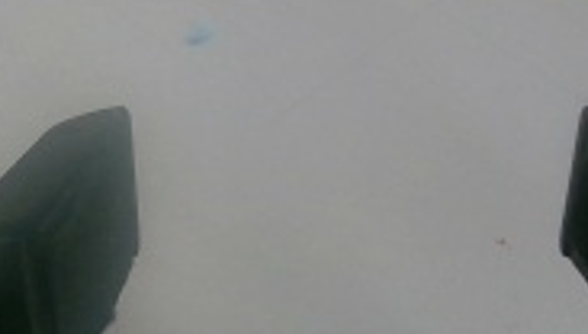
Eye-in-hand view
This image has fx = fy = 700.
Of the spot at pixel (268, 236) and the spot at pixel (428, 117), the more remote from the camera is the spot at pixel (428, 117).
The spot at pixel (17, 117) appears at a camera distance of 206 millimeters.
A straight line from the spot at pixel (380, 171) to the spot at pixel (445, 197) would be 24 millimeters long.
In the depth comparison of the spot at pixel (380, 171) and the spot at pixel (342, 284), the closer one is the spot at pixel (342, 284).
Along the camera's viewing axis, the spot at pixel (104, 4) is 254 millimeters out.
